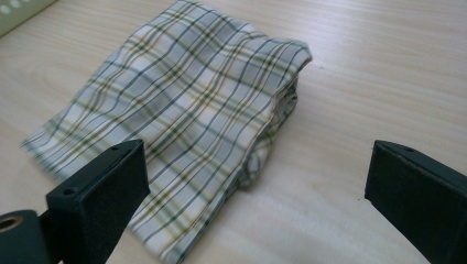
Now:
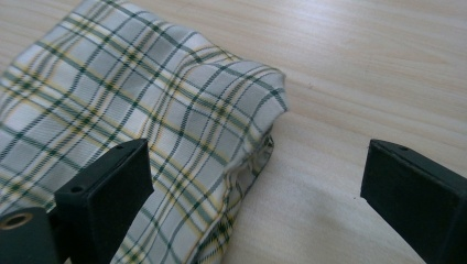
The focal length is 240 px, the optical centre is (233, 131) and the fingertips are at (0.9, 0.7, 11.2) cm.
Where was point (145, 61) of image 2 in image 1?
[215, 38]
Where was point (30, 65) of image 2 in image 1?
[144, 36]
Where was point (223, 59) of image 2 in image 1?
[267, 38]
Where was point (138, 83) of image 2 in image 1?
[209, 52]
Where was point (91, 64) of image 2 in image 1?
[182, 37]
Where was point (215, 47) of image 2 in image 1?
[260, 32]
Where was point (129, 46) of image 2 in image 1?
[206, 29]
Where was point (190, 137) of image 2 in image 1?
[246, 82]
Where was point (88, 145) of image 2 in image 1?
[176, 88]
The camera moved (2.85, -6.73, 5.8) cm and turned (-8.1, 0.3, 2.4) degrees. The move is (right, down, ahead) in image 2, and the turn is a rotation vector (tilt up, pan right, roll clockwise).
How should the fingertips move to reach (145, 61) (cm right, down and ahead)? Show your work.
Match in image 1: (215, 38)
Lens distortion: small
Without the rotation = (215, 38) rotated by (8.1, -0.3, -2.4) degrees = (208, -3)
Disparity in y = -3 - 61 = -64 px
Pixels from centre = -3 - 131 = -134 px
Depth = (focal length × move down - pixels from centre × move ahead) / disparity = (240 × (-6.73) - (-134) × 5.8) / (-64) = (-1615.2 - (-777.2)) / (-64) = -838 / (-64) = 13.1 cm
Right of the camera = (x - centre x) × depth / focal length = (145 - 233) × 13.1 / 240 = -4.8 cm
Down from the camera = (y - centre y) × depth / focal length = (61 - 131) × 13.1 / 240 = -3.8 cm
From the fingertips = (right, down, depth) - fingertips = (-4.8, -3.8, 13.1) - (0.9, 0.7, 11.2) = (-5.7, -4.5, 1.9) cm
If I closed now, would that point be between the fingertips? no
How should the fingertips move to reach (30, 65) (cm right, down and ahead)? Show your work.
Match in image 1: (144, 36)
Lens distortion: small
Without the rotation = (144, 36) rotated by (8.1, -0.3, -2.4) degrees = (131, -2)
Disparity in x = 131 - 30 = 101 px
Pixels from centre = 131 - 233 = -102 px
Depth = (focal length × move right - pixels from centre × move ahead) / disparity = (240 × 2.85 - (-102) × 5.8) / 101 = (684 - (-591.6)) / 101 = 1275.6 / 101 = 12.6 cm
Right of the camera = (x - centre x) × depth / focal length = (30 - 233) × 12.6 / 240 = -10.7 cm
Down from the camera = (y - centre y) × depth / focal length = (65 - 131) × 12.6 / 240 = -3.5 cm
From the fingertips = (right, down, depth) - fingertips = (-10.7, -3.5, 12.6) - (0.9, 0.7, 11.2) = (-11.6, -4.2, 1.4) cm
If I closed now, would that point be between the fingertips? no
